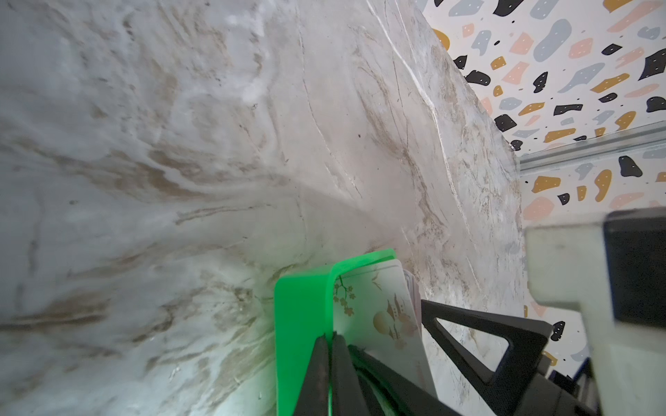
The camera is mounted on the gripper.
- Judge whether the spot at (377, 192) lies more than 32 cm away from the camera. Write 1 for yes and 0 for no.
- 0
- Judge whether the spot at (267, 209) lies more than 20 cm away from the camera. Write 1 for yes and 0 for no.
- 0
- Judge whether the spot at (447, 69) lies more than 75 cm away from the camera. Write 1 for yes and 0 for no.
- 0
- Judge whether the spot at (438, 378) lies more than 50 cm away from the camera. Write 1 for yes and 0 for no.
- 0
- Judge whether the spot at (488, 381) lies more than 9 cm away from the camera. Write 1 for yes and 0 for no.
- 1
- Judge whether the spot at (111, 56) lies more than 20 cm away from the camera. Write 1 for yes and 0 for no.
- 0
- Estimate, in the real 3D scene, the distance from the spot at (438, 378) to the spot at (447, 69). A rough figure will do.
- 39 cm
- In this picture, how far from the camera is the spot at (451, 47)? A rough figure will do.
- 38 cm
